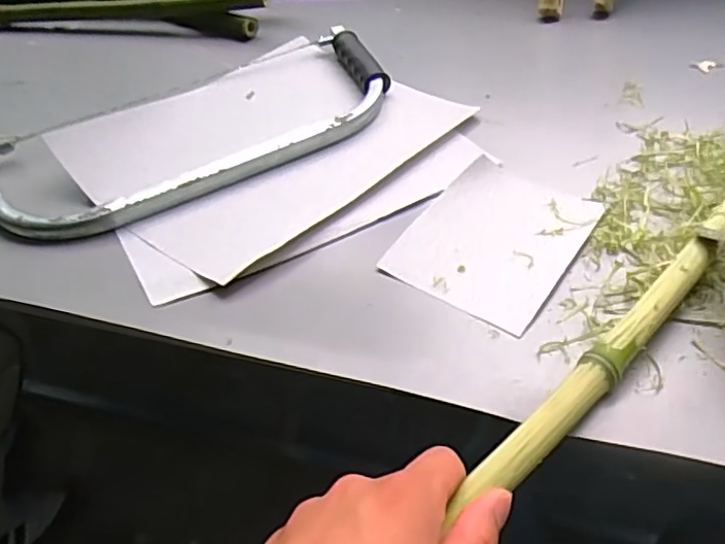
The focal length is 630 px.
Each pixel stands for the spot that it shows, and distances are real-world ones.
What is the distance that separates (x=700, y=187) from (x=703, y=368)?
0.172 metres

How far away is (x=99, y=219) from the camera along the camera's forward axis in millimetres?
484

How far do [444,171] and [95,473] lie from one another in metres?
1.028

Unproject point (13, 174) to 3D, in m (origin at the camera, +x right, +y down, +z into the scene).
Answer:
(-0.274, -0.077, 0.527)

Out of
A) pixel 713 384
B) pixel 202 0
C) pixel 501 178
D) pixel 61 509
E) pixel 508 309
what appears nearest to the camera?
pixel 713 384

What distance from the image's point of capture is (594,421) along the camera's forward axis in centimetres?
32.2

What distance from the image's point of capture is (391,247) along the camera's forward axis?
441mm

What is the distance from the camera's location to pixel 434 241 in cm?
44.2

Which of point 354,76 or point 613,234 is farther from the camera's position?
point 354,76

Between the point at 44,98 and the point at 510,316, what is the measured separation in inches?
20.34

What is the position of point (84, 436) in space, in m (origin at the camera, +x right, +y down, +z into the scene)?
(-0.508, 0.302, 1.224)

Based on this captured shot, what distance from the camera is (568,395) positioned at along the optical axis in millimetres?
317

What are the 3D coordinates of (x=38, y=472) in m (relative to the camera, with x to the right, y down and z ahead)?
(-0.558, 0.347, 1.158)

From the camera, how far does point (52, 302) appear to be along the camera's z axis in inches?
16.30

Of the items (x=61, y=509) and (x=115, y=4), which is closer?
(x=115, y=4)

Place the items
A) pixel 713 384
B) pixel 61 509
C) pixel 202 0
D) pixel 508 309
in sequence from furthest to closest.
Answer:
1. pixel 61 509
2. pixel 202 0
3. pixel 508 309
4. pixel 713 384

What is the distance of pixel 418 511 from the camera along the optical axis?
0.783 feet

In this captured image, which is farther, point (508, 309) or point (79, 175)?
point (79, 175)

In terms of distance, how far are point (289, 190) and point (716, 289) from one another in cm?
30.6

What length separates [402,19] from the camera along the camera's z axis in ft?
2.318

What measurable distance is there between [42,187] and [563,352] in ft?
1.329

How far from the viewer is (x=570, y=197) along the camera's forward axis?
1.497 ft

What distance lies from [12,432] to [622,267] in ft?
3.583
